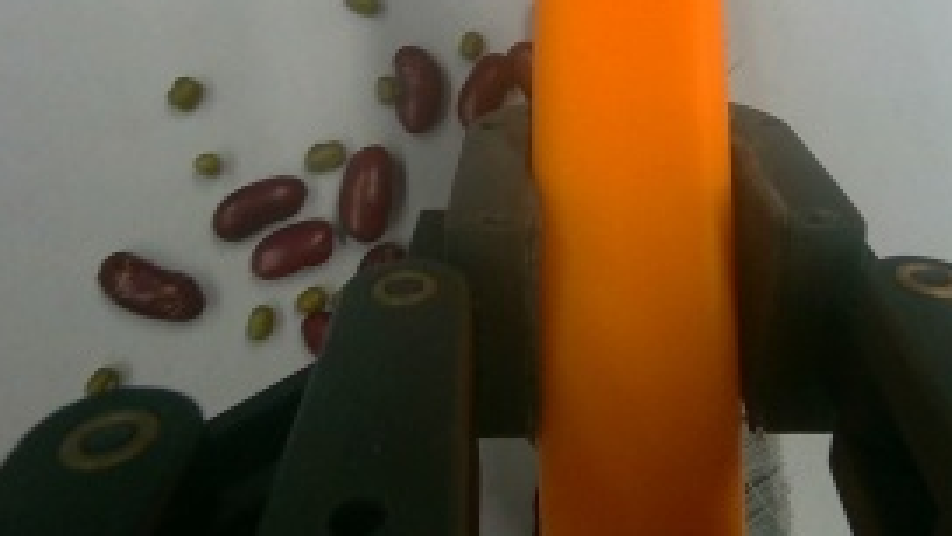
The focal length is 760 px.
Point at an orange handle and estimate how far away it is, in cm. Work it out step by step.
Position in the image: (631, 159)
Edge pixels: (538, 181), (730, 174)
Size in the image = sqrt((730 - 538)**2 + (181 - 174)**2) = 192 px
Physical size ~ 2.0 cm
Distance = focal length * physical size / size in the image = 760 * 2.0 / 192 = 7.9 cm
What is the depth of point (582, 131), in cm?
7.5
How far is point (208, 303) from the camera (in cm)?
12.0
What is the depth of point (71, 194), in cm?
11.7
